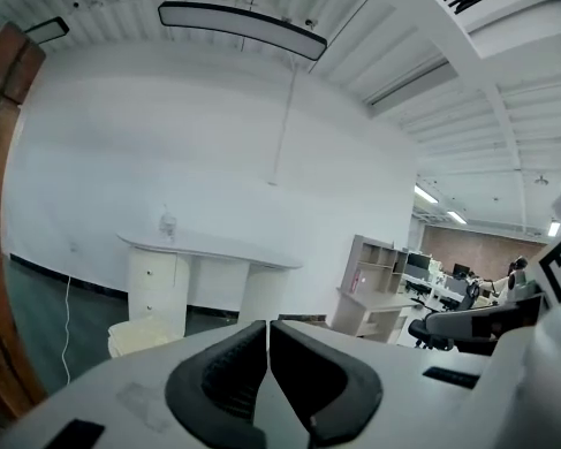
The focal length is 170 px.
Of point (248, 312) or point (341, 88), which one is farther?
point (341, 88)

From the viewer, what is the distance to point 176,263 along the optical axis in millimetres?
846

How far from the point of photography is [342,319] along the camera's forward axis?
1635 millimetres

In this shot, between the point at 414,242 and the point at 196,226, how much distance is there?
22.496 ft

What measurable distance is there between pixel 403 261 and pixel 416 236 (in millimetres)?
4872

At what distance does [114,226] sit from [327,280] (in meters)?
2.055

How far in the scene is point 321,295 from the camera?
5.669ft

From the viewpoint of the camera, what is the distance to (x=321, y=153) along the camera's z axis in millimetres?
1627

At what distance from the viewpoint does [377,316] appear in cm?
183.4

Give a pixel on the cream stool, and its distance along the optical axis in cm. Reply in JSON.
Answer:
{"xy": [143, 337], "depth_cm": 49.1}

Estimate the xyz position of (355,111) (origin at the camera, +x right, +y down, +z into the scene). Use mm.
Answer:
(860, -1285, 1742)

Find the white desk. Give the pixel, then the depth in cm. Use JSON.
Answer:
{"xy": [209, 251], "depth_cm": 86.1}

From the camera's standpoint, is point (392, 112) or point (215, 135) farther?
point (392, 112)

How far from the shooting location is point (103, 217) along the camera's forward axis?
104.0cm

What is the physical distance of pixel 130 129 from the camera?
107.1 cm

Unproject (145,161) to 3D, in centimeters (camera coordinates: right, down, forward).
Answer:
(-107.6, -53.1, 114.3)

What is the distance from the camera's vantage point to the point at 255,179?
56.73 inches

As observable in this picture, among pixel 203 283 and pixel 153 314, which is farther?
pixel 203 283

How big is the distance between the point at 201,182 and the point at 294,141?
90.3 cm
